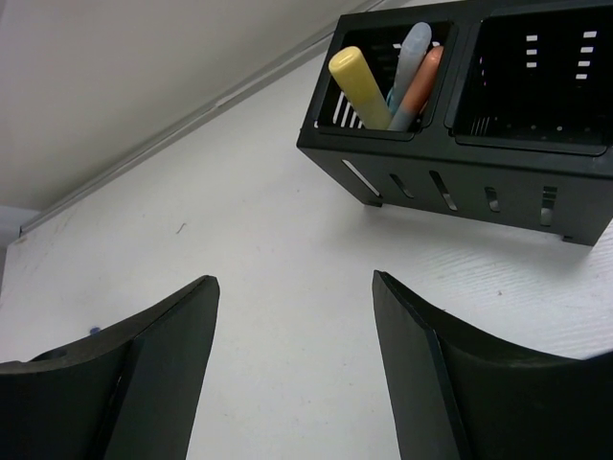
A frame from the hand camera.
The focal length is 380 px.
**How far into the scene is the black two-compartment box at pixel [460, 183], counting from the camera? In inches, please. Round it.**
About 9in from the camera.

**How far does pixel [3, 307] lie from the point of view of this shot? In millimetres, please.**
Its depth is about 685mm.

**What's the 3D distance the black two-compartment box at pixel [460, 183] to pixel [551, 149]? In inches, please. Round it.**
It's about 2in.

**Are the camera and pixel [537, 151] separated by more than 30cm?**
No

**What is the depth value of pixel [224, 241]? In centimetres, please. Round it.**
It's 45cm away.

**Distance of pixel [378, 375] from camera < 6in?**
No

